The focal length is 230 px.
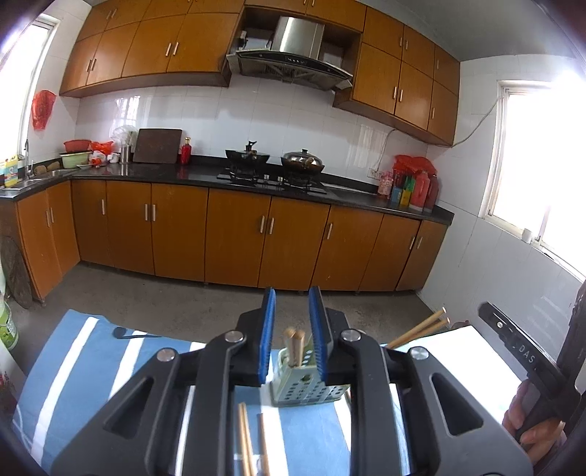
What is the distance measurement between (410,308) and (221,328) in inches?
60.64

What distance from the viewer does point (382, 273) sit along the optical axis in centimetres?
170.4

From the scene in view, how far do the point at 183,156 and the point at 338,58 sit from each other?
157.6 cm

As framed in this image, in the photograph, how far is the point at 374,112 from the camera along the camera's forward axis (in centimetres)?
149.0

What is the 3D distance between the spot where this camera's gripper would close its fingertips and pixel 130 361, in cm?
38.9

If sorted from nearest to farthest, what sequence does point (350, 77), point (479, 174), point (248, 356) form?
point (248, 356) < point (350, 77) < point (479, 174)

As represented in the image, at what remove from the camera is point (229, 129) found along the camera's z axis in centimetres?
161.3

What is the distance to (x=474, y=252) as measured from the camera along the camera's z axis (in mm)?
1352

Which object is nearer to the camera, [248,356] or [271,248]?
[248,356]

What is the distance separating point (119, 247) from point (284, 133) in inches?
60.90

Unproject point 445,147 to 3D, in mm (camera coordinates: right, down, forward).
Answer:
(1475, -880, 1673)

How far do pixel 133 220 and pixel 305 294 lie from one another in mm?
1349

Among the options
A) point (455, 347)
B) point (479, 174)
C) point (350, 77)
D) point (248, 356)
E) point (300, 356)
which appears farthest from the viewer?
point (479, 174)

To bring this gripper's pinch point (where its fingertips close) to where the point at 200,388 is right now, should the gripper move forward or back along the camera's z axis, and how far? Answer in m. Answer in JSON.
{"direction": "back", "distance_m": 0.076}

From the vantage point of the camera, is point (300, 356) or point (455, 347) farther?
point (455, 347)

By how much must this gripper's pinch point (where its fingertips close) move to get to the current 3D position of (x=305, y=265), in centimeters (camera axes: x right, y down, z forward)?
(9.0, 14.7, 142.1)

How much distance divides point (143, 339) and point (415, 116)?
6.790 feet

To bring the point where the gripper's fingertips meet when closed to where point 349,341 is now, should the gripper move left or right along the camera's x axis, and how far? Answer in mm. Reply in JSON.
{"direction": "right", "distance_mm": 22}

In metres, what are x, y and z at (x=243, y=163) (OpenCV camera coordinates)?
(-0.322, -0.496, 1.393)

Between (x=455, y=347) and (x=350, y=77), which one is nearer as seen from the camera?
(x=455, y=347)

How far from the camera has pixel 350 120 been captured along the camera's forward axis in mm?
1731

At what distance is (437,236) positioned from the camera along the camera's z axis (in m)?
1.663

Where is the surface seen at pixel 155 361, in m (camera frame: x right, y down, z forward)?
(-0.051, 0.046, 0.063)

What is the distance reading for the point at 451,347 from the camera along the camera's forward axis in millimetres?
482

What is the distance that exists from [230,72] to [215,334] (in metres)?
1.856

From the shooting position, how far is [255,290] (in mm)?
1619

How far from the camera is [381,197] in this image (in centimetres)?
188.0
